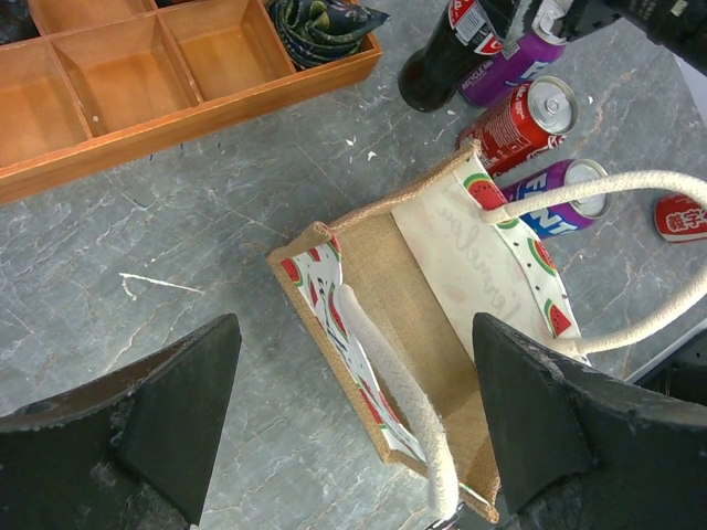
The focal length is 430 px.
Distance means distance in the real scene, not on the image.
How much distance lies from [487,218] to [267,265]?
19.5 centimetres

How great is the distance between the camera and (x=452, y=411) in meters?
0.421

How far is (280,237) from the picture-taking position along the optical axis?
1.310 ft

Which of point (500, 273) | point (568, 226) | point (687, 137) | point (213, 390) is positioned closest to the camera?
point (213, 390)

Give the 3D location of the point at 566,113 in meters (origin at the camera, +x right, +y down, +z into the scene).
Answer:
(0.180, -0.132, 0.374)

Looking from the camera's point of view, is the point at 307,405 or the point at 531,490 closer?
the point at 531,490

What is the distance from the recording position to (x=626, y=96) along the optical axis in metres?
0.563

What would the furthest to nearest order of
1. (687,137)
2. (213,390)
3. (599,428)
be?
(687,137), (213,390), (599,428)

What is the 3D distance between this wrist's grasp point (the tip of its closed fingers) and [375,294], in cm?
26.5

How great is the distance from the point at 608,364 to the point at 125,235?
0.523m

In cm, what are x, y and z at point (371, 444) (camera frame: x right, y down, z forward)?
(1.1, 16.8, 40.0)

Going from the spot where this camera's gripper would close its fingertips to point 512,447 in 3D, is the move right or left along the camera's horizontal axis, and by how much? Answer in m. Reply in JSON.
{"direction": "right", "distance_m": 0.042}

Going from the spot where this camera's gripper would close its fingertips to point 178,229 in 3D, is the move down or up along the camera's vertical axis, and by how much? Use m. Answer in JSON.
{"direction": "up", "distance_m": 0.050}

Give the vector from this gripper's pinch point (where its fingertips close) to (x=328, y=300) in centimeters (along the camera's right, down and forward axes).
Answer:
(-1.9, 0.5, 13.7)

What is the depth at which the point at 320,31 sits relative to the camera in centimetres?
37.6

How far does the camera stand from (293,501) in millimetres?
372

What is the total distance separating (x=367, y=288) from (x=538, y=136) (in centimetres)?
20.3

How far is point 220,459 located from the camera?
0.358 meters

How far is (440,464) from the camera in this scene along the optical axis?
155 mm

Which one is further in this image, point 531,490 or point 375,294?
point 375,294

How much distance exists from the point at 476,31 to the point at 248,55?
8.28 inches

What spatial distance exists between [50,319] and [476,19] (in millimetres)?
406

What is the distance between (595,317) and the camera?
0.500m

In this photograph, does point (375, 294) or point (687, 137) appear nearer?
point (375, 294)

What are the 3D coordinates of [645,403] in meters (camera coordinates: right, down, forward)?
(0.049, 0.024, 0.073)

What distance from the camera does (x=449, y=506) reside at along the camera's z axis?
15.8 centimetres

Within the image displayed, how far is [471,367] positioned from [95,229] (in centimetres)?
36.6
